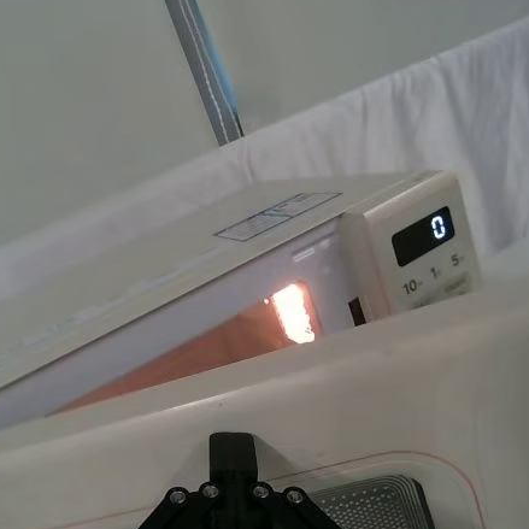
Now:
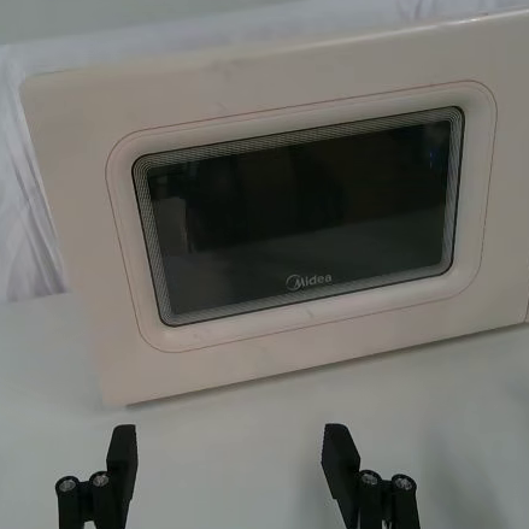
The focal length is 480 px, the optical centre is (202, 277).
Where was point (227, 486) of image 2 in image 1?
out of view
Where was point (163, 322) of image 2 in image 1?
out of view
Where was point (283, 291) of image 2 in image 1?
out of view
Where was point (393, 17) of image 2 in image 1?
[230, 175]
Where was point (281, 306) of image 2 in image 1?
out of view
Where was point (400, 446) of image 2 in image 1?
out of view
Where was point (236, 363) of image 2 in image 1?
out of view
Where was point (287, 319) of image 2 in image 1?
out of view
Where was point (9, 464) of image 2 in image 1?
out of view
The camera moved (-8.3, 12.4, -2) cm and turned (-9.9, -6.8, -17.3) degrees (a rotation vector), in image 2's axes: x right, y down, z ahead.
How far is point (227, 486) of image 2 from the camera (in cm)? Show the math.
Match in image 1: out of view, so can't triangulate
Depth by eye ≈ 31.5 cm
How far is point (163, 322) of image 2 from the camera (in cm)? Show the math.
Match in image 1: out of view, so can't triangulate
Depth by eye ≈ 35.2 cm
